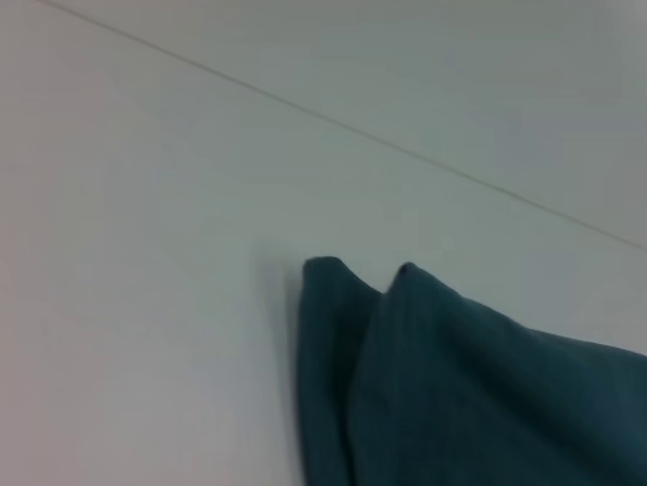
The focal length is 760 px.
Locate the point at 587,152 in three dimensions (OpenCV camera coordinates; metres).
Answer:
(0.159, -0.055, 0.467)

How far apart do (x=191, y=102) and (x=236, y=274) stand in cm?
9.1

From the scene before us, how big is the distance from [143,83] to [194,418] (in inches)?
5.92

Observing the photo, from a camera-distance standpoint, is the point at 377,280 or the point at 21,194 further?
the point at 377,280

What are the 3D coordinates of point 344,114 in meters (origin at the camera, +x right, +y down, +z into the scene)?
(0.010, -0.061, 0.362)

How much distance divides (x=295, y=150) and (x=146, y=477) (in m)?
0.166

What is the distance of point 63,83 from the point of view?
281mm

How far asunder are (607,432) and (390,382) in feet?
0.293

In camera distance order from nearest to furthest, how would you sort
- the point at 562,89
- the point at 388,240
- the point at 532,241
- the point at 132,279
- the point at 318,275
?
the point at 132,279 → the point at 318,275 → the point at 388,240 → the point at 532,241 → the point at 562,89

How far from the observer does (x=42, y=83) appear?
0.904 feet

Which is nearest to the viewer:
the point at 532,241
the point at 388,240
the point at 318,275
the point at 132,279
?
the point at 132,279

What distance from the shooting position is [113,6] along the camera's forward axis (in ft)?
1.088

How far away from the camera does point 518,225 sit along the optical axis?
0.367m

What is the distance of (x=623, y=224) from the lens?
423 millimetres

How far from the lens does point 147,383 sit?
0.691ft

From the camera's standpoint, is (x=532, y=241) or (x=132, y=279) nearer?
(x=132, y=279)

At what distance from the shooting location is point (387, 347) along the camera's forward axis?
0.251 m

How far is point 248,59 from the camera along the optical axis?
355 mm

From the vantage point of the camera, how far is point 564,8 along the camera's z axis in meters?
0.655

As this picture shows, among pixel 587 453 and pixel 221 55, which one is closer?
pixel 587 453

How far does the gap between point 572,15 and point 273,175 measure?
44.8cm

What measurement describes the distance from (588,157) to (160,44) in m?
0.268

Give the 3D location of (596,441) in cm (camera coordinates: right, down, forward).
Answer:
(9.4, 6.9, 26.9)
